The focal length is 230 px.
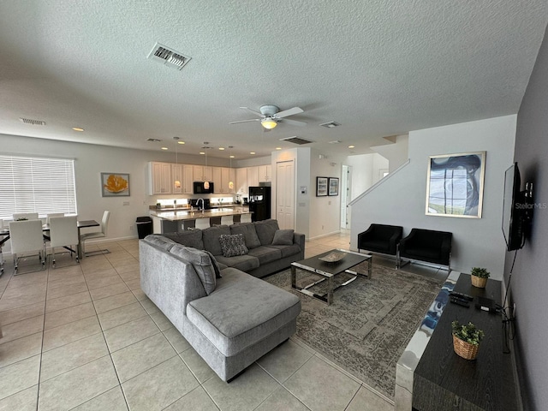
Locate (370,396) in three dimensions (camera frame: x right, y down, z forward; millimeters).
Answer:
(709, 1409, 1690)

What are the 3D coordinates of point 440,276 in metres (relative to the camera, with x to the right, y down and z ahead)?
(2.91, 1.25, 4.01)

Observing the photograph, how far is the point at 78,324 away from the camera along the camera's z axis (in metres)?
2.56

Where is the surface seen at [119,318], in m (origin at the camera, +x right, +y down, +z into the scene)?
(-1.80, 1.32, 2.67)

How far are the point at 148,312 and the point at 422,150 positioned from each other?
5251 mm

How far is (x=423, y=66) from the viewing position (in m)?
2.15

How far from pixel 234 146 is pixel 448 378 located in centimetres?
597

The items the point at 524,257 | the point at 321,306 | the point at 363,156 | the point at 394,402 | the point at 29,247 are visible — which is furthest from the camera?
the point at 363,156

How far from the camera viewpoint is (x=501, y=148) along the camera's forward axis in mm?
3664

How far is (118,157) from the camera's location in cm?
652

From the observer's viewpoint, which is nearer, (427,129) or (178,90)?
(178,90)

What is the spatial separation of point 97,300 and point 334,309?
314cm

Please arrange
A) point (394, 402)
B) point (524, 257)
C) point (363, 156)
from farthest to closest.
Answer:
point (363, 156) → point (524, 257) → point (394, 402)

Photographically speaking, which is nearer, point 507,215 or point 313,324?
point 507,215

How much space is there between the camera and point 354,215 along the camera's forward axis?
5.54 metres

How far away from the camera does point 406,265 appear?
4598 millimetres

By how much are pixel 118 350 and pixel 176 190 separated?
19.2 feet

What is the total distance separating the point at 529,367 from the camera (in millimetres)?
1393

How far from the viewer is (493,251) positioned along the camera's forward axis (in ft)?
12.6

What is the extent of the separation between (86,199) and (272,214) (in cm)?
509

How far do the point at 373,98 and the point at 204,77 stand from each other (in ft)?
6.78

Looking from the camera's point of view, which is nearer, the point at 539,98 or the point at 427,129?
the point at 539,98

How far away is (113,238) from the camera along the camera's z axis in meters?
6.58
